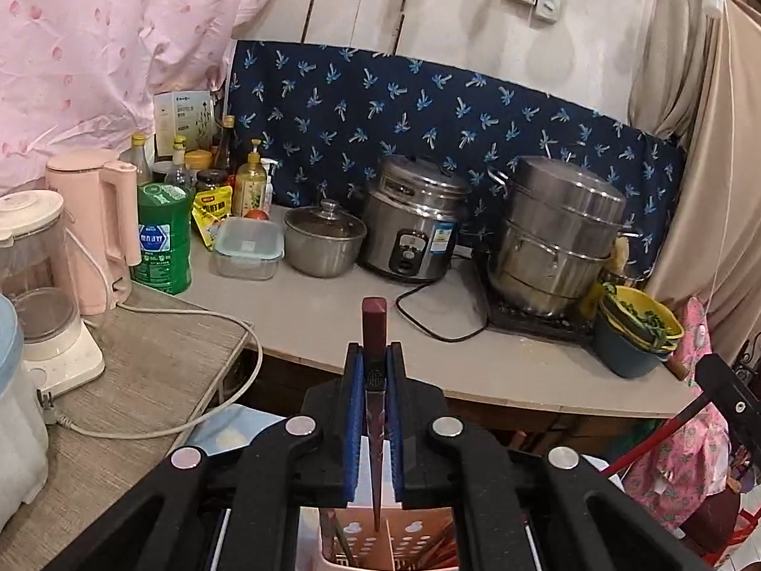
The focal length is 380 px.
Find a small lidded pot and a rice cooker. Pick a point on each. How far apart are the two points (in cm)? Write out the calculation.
Small lidded pot: pixel (325, 238), depth: about 78.3 cm
Rice cooker: pixel (413, 226), depth: about 80.8 cm
Gap in the image plane: about 19.0 cm
Depth gap = 80.8 - 78.3 = 2.5 cm
Total distance = sqrt(gap in the image plane^2 + depth gap^2) = sqrt(19.0^2 + 2.5^2) = 19.2 cm
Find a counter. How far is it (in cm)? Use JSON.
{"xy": [325, 311], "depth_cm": 71.5}
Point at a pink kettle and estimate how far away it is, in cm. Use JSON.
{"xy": [94, 226], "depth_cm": 43.3}
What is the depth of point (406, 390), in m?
0.09
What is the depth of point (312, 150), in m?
1.08
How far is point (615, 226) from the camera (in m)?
0.68
